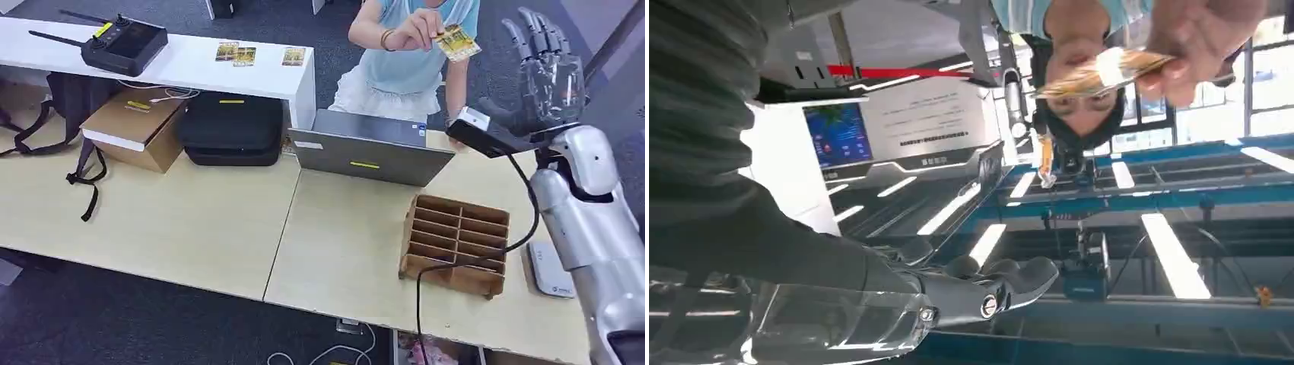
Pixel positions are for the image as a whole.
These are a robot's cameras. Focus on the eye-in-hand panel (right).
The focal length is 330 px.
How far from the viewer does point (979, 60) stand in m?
3.186

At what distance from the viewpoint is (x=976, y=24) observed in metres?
3.140

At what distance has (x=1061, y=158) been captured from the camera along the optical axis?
2151 millimetres
